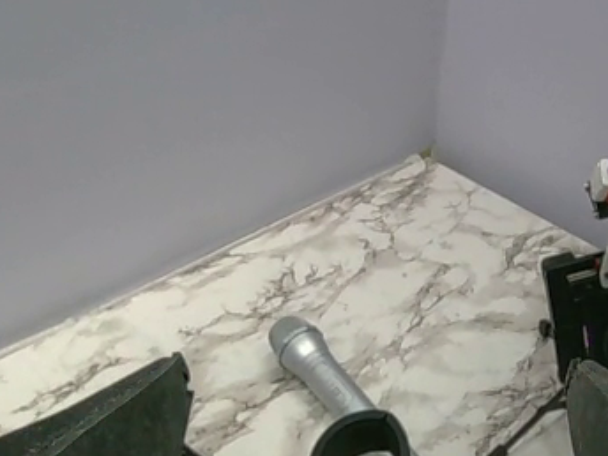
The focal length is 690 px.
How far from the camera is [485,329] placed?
70.8 cm

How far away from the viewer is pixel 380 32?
0.861 metres

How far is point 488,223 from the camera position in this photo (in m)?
0.865

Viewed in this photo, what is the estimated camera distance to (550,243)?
83.1 centimetres

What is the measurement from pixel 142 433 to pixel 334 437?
19.7 centimetres

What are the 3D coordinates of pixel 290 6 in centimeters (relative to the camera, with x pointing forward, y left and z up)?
(75.7, 1.1, 23.1)

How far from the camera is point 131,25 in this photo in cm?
65.6

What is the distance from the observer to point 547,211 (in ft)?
2.946

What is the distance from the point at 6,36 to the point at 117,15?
9.4 cm

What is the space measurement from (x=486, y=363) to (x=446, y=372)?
0.045 metres

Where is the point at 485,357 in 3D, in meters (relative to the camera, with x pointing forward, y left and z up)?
(0.673, -0.182, -0.131)

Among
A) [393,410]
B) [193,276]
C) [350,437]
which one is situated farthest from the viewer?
[193,276]

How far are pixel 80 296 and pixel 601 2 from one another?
0.644 m

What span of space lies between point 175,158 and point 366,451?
1.595ft

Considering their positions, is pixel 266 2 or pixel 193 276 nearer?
pixel 266 2

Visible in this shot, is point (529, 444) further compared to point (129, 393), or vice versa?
point (529, 444)

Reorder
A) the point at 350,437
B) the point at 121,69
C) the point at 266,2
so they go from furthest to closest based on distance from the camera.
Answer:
1. the point at 266,2
2. the point at 121,69
3. the point at 350,437

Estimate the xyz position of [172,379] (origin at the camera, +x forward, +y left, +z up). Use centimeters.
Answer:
(14.4, 2.7, -3.1)

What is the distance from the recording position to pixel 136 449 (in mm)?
123

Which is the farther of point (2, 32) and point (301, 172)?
point (301, 172)

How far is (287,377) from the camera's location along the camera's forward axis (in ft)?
2.174

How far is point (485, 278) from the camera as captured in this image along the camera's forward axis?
777 millimetres

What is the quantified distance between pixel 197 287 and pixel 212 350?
0.335 ft
